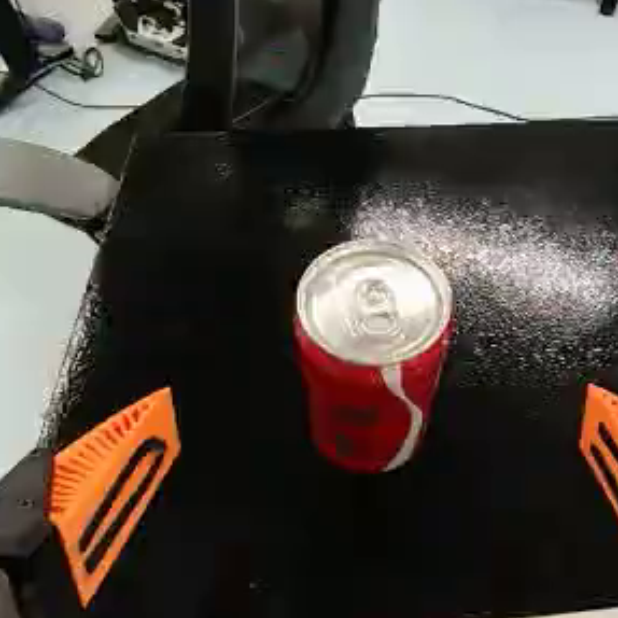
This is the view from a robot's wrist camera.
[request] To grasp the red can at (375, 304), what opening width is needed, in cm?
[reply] Approx. 5.2 cm.
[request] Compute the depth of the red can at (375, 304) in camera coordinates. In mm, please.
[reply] Approx. 186 mm.
